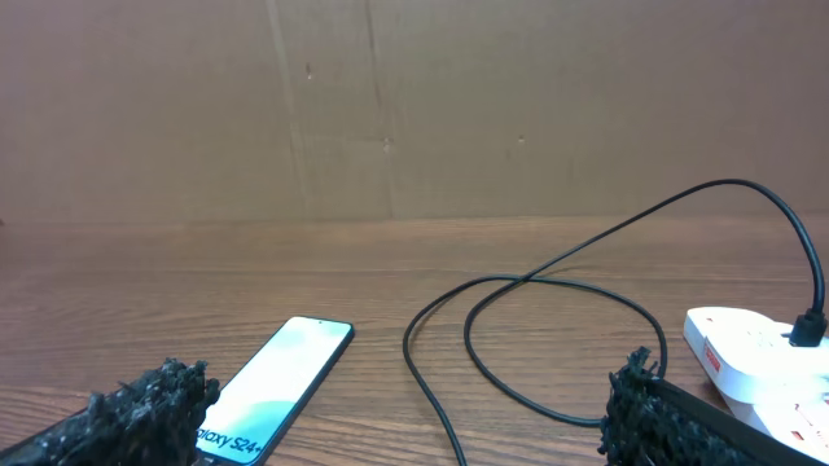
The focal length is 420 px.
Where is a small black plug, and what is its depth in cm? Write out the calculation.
Position in the image: (810, 324)
Endpoints: (800, 346), (817, 312)
Size in pixels = sqrt((817 - 800)^2 + (346 - 312)^2) = 38 px
Physical size ≈ 2.3 cm
Distance = focal length * physical size / size in pixels = 420 * 2.3 / 38 = 25.4 cm
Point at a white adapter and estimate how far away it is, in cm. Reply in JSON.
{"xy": [770, 374], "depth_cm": 25.6}
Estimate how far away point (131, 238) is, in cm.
70.5
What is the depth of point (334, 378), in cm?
36.1
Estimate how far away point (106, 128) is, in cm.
70.6
